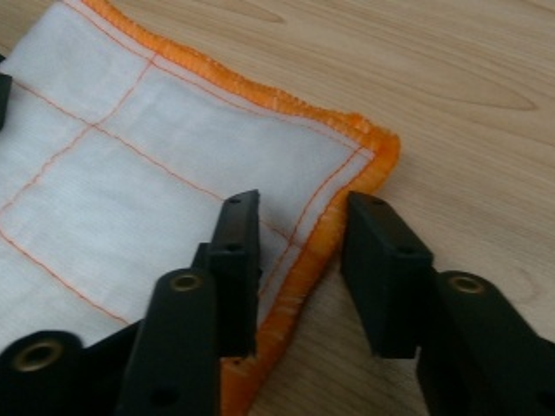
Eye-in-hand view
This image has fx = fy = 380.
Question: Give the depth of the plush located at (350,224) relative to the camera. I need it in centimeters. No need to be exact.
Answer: I can't spot any plush.

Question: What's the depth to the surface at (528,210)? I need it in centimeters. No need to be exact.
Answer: Depth: 11 cm.

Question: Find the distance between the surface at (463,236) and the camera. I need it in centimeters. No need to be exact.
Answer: I'd estimate 11 cm.

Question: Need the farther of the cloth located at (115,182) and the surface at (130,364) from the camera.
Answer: The cloth located at (115,182) is farther.

